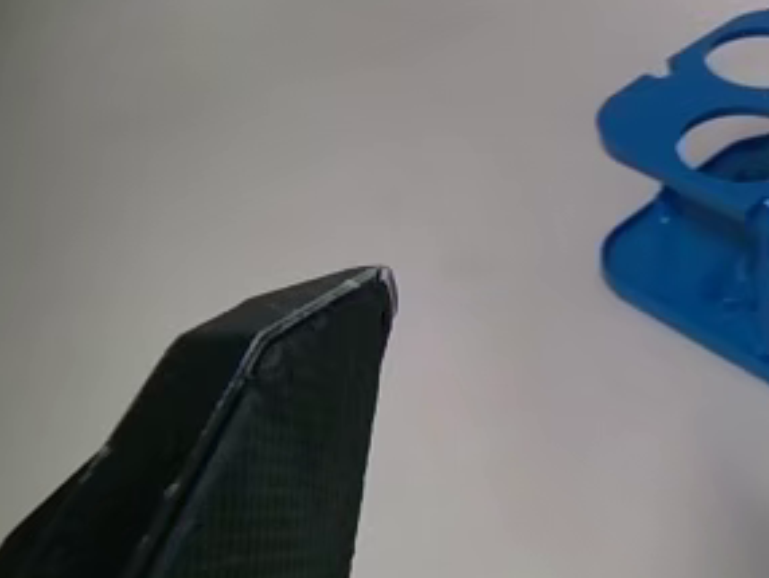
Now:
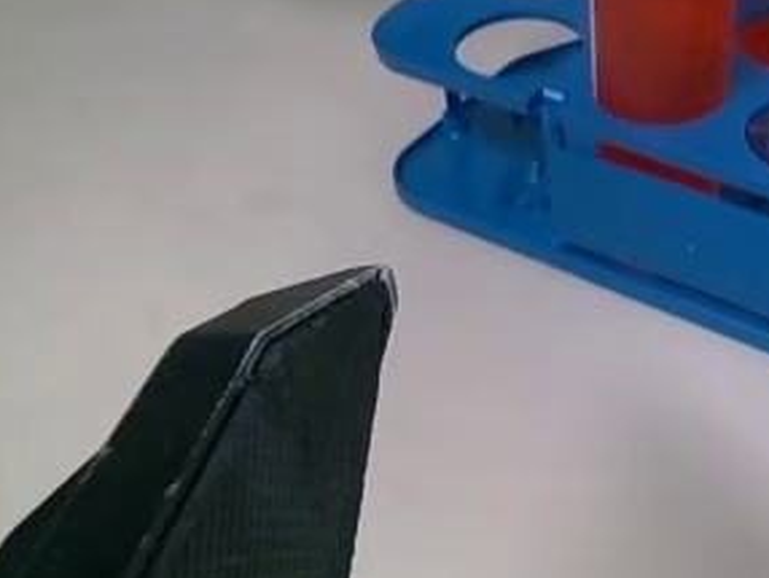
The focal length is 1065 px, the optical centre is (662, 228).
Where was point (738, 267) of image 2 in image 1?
out of view
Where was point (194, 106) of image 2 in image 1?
[416, 158]
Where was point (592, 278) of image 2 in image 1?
out of view
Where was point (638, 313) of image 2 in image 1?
out of view
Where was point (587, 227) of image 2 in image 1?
out of view
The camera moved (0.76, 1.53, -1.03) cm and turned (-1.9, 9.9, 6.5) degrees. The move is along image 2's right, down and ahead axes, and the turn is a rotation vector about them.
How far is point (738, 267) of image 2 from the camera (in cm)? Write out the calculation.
Same point in image 1: out of view, so can't triangulate
Depth by eye ≈ 21.7 cm
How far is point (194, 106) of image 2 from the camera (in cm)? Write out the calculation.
Same point in image 1: (416, 158)
Lens distortion: small
Corrected for the turn = (416, 158) rotated by (1.9, -9.9, -6.5) degrees = (202, 158)
Disparity in y = 158 − 106 = 52 px
Pixels from centre = 158 − 228 = -70 px
Depth = (focal length × move down − pixels from centre × move ahead) ÷ disparity = (1065 × 1.53 − (-70) × (-1.03)) ÷ 52 = (1629.45 − 72.1) ÷ 52 = 1557.35 ÷ 52 = 29.9 cm
